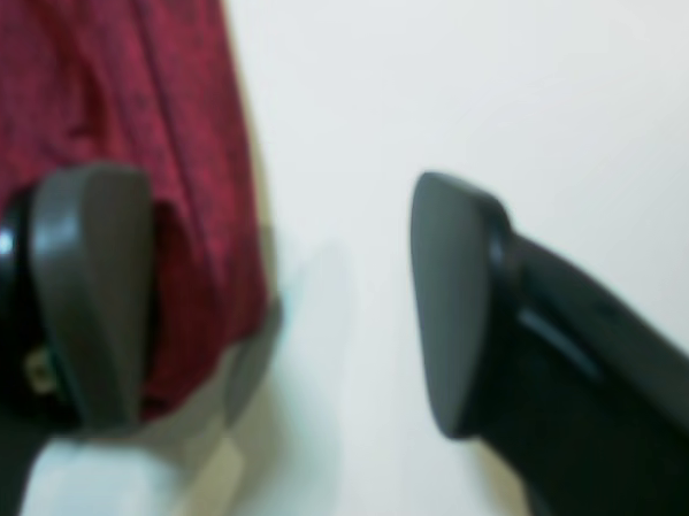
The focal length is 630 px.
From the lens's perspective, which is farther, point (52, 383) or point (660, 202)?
point (660, 202)

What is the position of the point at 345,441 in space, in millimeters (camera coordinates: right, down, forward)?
(0, 41, 140)

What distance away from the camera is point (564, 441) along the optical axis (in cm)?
7.7

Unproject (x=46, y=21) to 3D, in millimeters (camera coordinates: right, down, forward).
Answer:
(-55, -43, 111)

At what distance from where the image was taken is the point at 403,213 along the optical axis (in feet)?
0.452

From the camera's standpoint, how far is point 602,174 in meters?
0.150

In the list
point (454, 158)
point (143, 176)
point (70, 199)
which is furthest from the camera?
point (454, 158)

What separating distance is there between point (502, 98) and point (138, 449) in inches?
4.25

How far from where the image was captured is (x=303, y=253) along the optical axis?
133 millimetres

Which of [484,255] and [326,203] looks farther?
[326,203]

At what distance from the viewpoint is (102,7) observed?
0.376 ft

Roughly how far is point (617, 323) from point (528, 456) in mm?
22

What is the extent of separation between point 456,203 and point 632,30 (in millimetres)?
84

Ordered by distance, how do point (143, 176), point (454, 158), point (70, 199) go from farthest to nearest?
1. point (454, 158)
2. point (143, 176)
3. point (70, 199)

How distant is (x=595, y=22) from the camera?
0.477ft

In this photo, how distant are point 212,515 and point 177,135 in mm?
81

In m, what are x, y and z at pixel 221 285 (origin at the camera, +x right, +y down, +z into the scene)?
(-0.022, 0.005, 0.111)

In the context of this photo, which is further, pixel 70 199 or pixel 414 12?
pixel 414 12

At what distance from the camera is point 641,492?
6.6 cm

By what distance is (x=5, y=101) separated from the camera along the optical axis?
11.2 cm

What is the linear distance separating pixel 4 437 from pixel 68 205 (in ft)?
0.106

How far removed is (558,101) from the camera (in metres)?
0.145
